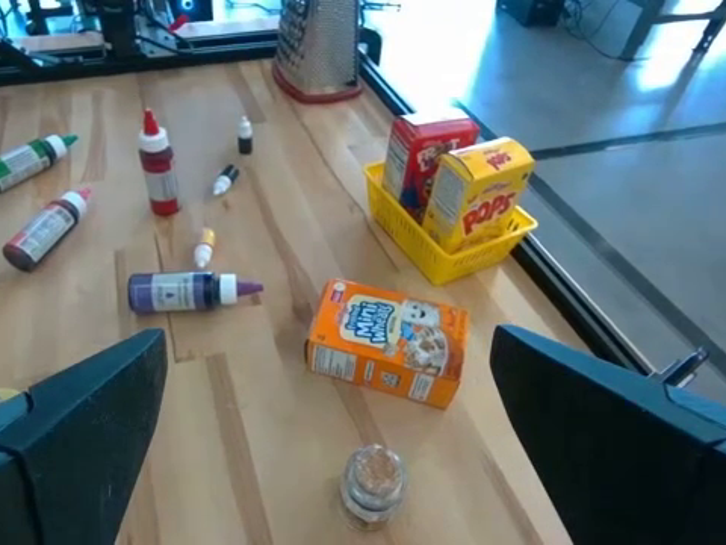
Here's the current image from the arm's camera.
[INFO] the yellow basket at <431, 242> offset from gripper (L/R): right 11.7 cm
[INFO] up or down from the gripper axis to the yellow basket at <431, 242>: down
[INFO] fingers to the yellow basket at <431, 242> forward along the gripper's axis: 34.4 cm
